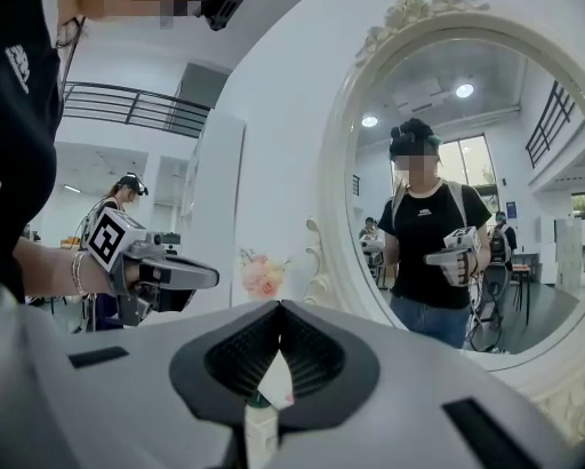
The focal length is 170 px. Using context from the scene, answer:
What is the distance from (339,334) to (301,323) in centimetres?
2.3

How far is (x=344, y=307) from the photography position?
29.0 cm

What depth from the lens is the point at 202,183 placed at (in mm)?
875

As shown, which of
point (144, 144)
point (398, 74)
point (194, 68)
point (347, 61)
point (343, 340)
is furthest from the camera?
point (194, 68)

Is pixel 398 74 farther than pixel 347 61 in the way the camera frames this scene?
No

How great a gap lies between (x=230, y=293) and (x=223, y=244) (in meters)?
0.302

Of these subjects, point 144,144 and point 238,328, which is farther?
point 144,144

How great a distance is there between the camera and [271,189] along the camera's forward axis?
624 millimetres

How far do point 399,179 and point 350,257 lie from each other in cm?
16.5

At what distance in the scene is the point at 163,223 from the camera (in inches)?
109.55

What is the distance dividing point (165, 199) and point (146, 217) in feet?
2.545

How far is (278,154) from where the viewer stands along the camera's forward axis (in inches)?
23.57

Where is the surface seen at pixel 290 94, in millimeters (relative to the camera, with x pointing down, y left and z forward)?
(-549, 2, 553)

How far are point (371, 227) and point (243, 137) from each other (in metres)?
1.034

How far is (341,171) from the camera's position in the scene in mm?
324

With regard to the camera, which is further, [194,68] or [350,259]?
[194,68]

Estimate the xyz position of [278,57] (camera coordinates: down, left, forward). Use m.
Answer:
(-1.003, 0.071, 0.693)

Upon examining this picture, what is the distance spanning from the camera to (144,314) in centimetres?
19.6

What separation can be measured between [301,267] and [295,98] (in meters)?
0.586

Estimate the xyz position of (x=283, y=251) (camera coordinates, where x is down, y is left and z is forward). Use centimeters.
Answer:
(5.0, 2.6, 51.6)

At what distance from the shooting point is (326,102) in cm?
38.8

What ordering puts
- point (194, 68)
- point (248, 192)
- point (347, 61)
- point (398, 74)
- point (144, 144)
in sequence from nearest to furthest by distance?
point (398, 74) → point (347, 61) → point (248, 192) → point (144, 144) → point (194, 68)

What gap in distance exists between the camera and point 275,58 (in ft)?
2.333
